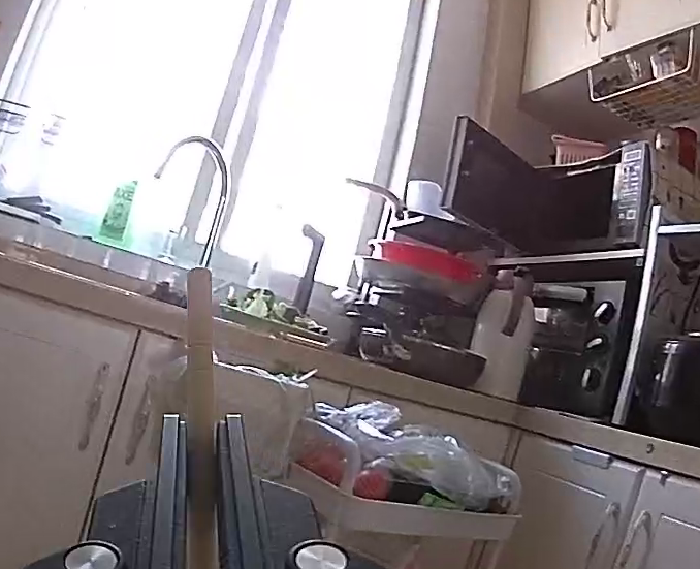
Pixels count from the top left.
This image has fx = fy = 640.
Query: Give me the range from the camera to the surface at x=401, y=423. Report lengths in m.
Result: 1.107 m.
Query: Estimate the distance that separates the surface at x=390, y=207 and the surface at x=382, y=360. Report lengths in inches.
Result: 23.1 in.
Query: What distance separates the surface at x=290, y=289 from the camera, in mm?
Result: 1567 mm.
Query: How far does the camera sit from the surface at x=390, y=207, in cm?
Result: 166.5 cm.
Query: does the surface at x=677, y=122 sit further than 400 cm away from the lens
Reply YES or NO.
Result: NO.
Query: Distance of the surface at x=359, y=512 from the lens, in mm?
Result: 777 mm.
